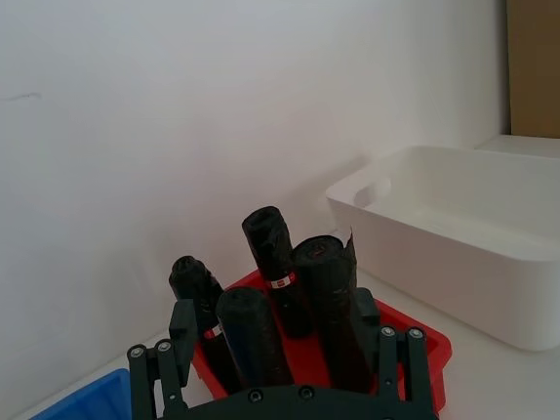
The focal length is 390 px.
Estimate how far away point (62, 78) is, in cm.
43.1
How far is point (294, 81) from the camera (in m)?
0.573
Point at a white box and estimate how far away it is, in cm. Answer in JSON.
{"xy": [462, 229], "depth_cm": 55.4}
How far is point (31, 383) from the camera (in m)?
0.471
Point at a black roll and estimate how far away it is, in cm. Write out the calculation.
Position in the image: (243, 310)
Opposite edges: (229, 347), (277, 331)
Size in the image = √((277 - 229)² + (347 - 331)²) = 51 px
Physical size ≈ 3.8 cm
Distance from the camera = focal length × physical size / size in the image = 390 × 3.8 / 51 = 29.1 cm
